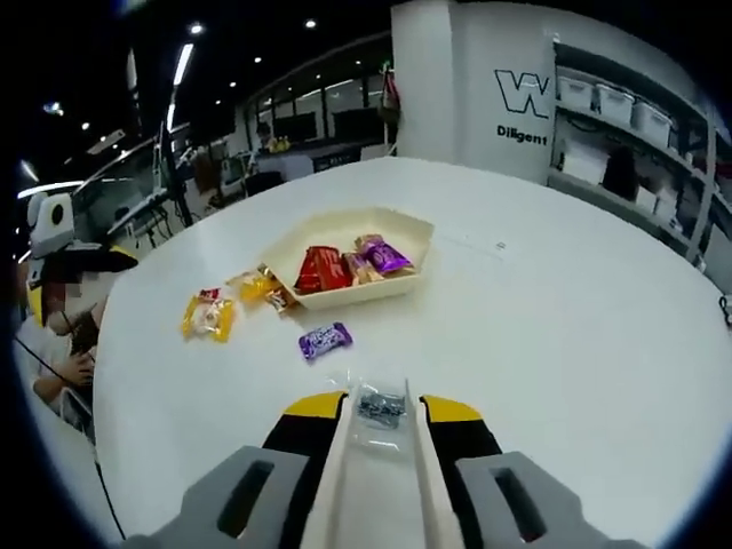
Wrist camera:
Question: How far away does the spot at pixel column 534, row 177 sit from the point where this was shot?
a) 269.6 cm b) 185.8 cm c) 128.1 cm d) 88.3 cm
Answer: b)

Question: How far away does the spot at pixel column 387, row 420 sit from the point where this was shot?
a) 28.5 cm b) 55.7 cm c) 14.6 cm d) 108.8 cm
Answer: c)

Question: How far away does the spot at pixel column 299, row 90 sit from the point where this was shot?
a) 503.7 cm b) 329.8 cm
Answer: b)

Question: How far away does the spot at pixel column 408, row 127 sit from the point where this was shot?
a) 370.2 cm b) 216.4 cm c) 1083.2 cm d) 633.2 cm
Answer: b)

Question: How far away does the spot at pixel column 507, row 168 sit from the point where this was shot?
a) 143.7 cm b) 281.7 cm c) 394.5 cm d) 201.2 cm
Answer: d)

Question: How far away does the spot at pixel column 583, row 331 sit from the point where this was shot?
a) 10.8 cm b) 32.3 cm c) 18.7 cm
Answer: c)

